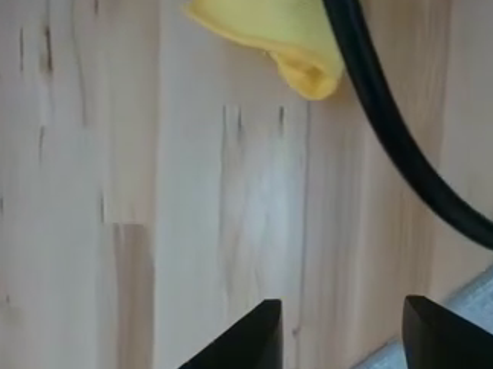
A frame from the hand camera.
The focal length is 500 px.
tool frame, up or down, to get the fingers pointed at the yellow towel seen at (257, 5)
up
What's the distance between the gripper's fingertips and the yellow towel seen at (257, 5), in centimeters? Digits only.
21.0
